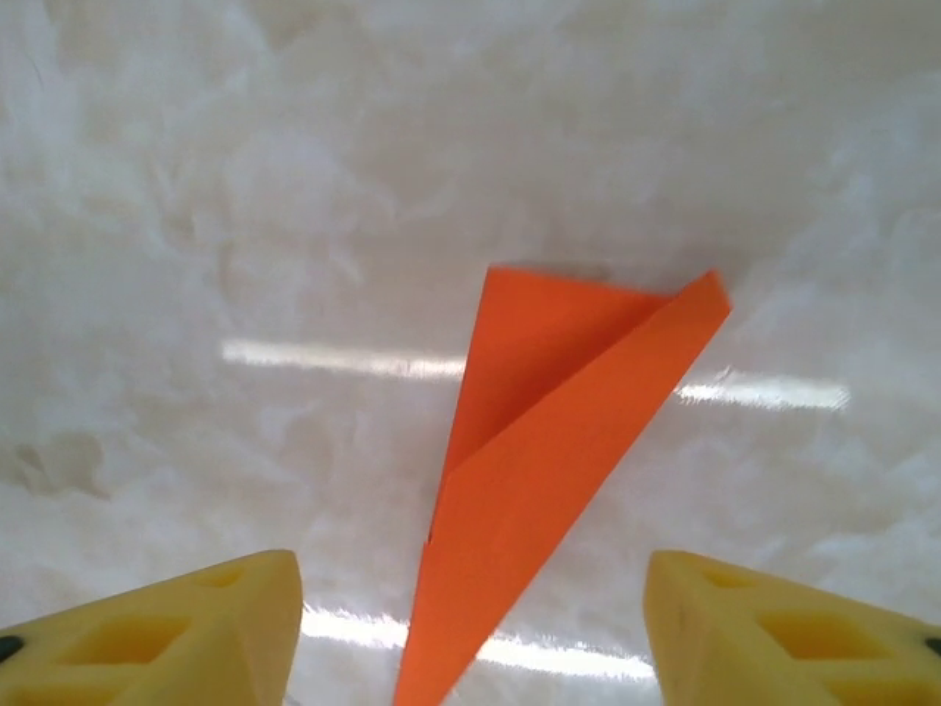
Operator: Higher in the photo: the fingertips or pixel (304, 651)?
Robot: the fingertips
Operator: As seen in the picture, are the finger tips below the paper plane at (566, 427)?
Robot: yes
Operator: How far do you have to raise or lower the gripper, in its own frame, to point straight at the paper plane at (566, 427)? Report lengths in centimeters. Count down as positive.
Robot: 3.1
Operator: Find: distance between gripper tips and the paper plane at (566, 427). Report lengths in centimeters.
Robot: 10.3
